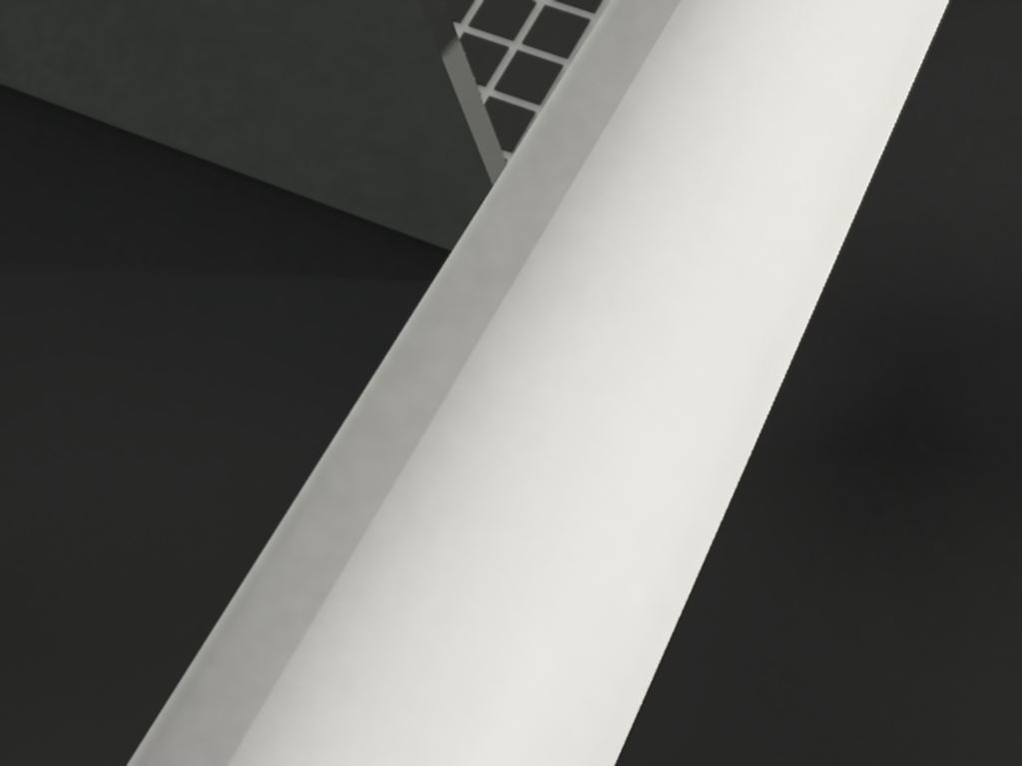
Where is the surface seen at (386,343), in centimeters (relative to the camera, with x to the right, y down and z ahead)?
(-3.7, -1.2, 65.1)

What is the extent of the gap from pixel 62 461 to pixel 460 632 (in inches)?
15.49

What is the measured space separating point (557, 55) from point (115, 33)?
0.138 m

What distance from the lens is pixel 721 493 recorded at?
321mm

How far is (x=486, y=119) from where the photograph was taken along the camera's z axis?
1.897 ft

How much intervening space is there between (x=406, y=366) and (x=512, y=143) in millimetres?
358

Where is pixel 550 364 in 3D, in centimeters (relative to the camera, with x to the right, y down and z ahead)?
(0.5, -0.3, 30.6)

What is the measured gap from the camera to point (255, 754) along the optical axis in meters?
0.258

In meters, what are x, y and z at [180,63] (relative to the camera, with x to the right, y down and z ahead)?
(-0.094, -0.091, 0.625)

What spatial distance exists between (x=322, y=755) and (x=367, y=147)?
0.375 metres

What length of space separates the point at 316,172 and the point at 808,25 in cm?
30.2

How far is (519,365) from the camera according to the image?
0.306m

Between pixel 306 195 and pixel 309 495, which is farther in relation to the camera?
pixel 306 195

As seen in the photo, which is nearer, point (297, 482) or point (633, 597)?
point (633, 597)

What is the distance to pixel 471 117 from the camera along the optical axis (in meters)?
0.569

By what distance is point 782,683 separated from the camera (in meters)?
0.583

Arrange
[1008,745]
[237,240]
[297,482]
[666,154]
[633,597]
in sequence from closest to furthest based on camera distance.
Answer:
1. [633,597]
2. [666,154]
3. [1008,745]
4. [297,482]
5. [237,240]

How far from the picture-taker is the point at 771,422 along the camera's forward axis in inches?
24.48

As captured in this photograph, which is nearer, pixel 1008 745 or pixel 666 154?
pixel 666 154

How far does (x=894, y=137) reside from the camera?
664 mm

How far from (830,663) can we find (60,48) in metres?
0.291

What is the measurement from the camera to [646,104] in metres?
0.350

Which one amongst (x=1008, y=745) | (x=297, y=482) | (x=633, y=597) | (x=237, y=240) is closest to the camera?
(x=633, y=597)
